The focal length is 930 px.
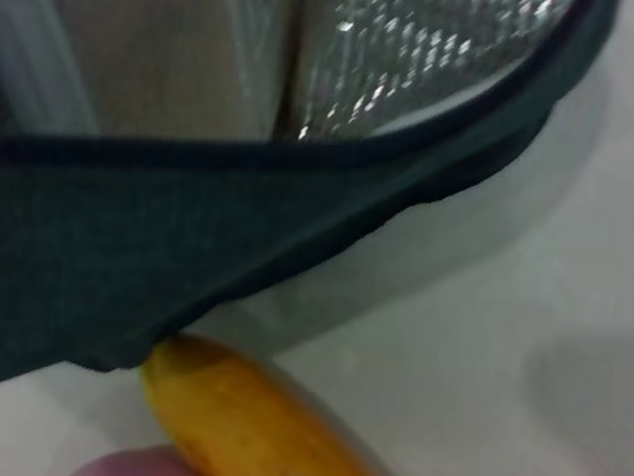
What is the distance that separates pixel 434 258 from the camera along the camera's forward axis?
0.305 m

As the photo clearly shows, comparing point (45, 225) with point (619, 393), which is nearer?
point (45, 225)

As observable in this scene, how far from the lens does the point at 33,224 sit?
173 millimetres

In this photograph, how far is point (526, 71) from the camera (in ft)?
0.613

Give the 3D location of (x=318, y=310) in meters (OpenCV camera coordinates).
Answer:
(0.001, 0.023, 0.298)

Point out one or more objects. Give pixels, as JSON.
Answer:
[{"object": "clear lunch box", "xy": [119, 36]}]

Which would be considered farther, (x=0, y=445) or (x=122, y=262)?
(x=0, y=445)

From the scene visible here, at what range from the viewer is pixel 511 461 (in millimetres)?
280

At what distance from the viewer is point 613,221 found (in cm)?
30.8

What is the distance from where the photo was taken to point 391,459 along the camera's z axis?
28.1 cm

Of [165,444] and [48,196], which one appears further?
[165,444]

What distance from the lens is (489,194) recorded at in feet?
1.025

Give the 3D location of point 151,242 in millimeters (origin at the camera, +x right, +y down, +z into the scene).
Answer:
(-31, 1, 175)

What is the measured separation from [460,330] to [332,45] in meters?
0.097

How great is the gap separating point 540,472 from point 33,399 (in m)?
0.158

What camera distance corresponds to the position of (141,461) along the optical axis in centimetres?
25.2

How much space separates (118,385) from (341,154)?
6.16 inches
